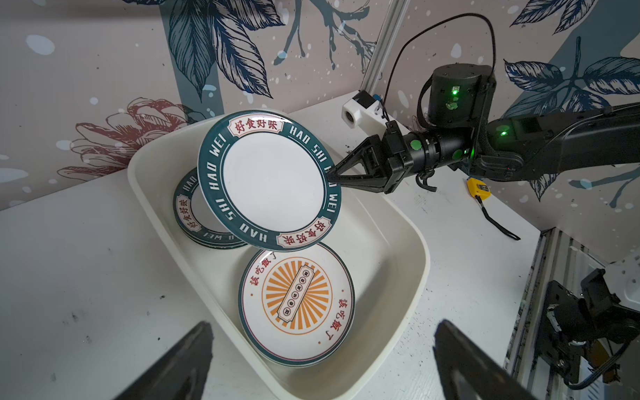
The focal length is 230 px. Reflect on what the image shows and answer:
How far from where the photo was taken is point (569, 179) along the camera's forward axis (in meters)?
0.606

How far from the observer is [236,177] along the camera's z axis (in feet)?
0.886

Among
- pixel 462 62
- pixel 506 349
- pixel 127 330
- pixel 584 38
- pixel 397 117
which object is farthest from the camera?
pixel 397 117

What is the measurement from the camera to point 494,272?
0.526 m

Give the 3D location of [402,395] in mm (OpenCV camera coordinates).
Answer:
(122, 270, 351)

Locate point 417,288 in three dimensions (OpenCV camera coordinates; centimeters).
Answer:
(14.7, 12.4, 35.7)

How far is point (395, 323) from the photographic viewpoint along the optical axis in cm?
33.1

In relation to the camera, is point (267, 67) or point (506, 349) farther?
point (267, 67)

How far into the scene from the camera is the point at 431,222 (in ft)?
1.861

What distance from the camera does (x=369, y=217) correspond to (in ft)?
1.582

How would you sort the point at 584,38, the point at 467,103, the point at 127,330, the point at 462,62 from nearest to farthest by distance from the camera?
the point at 467,103 → the point at 127,330 → the point at 584,38 → the point at 462,62

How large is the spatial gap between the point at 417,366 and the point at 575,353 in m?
0.330

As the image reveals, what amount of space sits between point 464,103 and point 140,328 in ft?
1.637

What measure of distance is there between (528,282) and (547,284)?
46 mm

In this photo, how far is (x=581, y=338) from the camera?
0.428 meters

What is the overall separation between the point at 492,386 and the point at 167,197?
47.0 cm

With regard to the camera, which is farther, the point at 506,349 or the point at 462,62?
the point at 462,62

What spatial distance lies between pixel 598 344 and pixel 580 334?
83 mm

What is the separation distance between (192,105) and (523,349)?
31.00 inches

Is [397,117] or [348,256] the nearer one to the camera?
[348,256]

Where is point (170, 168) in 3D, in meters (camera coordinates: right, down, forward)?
(-0.270, -0.054, 0.429)

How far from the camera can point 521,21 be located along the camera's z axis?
0.539 meters

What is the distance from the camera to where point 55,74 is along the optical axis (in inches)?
13.05
